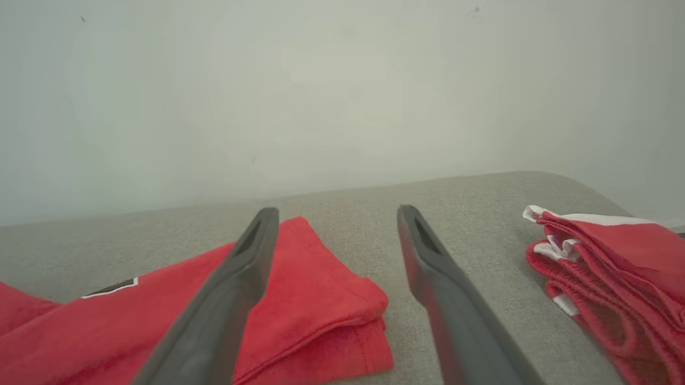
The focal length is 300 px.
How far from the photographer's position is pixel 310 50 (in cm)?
46.6

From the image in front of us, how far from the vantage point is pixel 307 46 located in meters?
0.463

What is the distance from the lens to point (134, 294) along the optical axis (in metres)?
0.199

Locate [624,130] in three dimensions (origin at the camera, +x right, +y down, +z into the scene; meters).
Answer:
(0.533, -0.118, 0.539)

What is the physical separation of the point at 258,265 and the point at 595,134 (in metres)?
0.690

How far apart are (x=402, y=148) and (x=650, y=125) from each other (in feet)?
1.567

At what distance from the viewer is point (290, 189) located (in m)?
0.572

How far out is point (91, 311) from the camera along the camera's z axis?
7.20 inches

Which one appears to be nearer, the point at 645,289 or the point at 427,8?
the point at 645,289

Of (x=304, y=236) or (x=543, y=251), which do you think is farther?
(x=304, y=236)

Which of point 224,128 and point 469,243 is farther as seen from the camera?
point 224,128

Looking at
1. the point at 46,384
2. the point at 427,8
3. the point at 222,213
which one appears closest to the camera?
the point at 46,384

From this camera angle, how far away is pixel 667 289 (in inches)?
6.31

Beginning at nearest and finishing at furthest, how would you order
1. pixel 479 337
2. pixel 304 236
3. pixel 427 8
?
pixel 479 337, pixel 304 236, pixel 427 8

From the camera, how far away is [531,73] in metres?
0.491

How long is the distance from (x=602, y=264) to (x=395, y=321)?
15.0cm

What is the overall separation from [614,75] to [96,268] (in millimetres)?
790

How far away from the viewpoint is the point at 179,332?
0.062 m

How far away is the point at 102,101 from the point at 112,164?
0.369 ft

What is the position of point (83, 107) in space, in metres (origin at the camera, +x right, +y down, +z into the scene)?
(-0.425, -0.140, 0.488)

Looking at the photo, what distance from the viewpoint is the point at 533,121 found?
0.529 m

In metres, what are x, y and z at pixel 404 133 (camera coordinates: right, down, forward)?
(0.111, -0.106, 0.531)

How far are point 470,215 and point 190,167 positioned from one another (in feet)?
1.562
